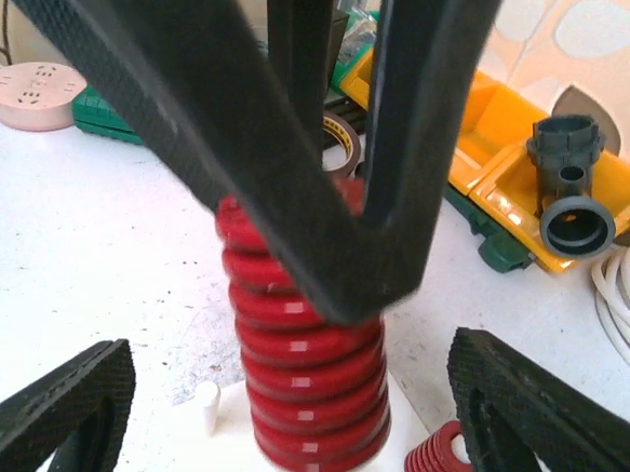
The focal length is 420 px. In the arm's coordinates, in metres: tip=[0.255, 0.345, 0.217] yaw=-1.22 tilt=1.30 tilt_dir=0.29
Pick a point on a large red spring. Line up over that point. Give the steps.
Large red spring: pixel (317, 385)
Where the gripper would land: (285, 355)
Error right in the picture ≈ 0.009 m
Error up in the picture ≈ -0.005 m
Picture right, in the arm's axes = (cos(yaw), sin(yaw)) = (cos(-1.22), sin(-1.22)) = (0.344, -0.939)
Picture up, in the arm's axes = (-sin(yaw), cos(yaw)) = (0.939, 0.344)
Move = error right * picture right + error up * picture up = 0.009 * (0.344, -0.939) + (-0.005) * (0.939, 0.344) = (-0.002, -0.010) m
Target = tip + move = (0.255, 0.345) + (-0.002, -0.010) = (0.253, 0.335) m
Length of the move = sqrt((-0.002)^2 + (-0.010)^2) = 0.010 m
Lined up before moving (within 0.02 m)? 0.010 < 0.02, so yes
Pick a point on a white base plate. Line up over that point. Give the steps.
White base plate: pixel (230, 449)
Where the gripper would land: (285, 355)
Error right in the picture ≈ 0.005 m (measured in the arm's xy plane; from this camera angle, the point appears left of the landing spot)
Error up in the picture ≈ 0.037 m (measured in the arm's xy plane; from this camera angle, the point appears below the landing spot)
Picture right, in the arm's axes = (cos(yaw), sin(yaw)) = (cos(-1.22), sin(-1.22)) = (0.344, -0.939)
Picture up, in the arm's axes = (-sin(yaw), cos(yaw)) = (0.939, 0.344)
Move = error right * picture right + error up * picture up = 0.005 * (0.344, -0.939) + 0.037 * (0.939, 0.344) = (0.036, 0.008) m
Target = tip + move = (0.255, 0.345) + (0.036, 0.008) = (0.291, 0.353) m
Length of the move = sqrt(0.036^2 + 0.008^2) = 0.037 m
Lined up before moving (within 0.02 m)? 0.037 >= 0.02, so no
